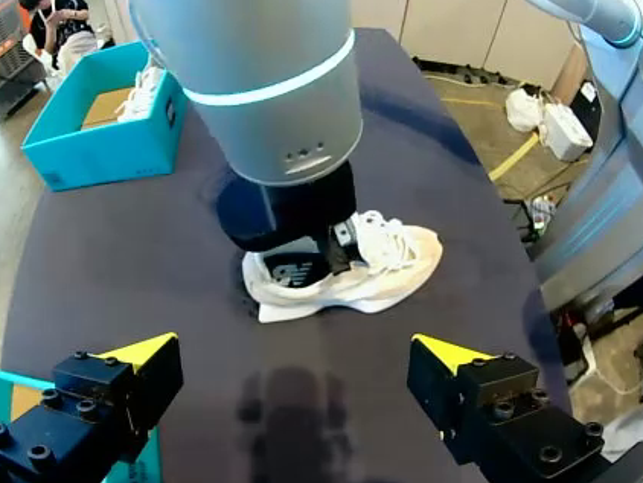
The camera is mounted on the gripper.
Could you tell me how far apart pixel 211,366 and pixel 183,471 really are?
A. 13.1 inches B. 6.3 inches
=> B
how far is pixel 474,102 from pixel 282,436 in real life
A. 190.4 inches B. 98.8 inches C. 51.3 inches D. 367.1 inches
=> B
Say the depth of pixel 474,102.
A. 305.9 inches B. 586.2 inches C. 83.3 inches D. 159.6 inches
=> C
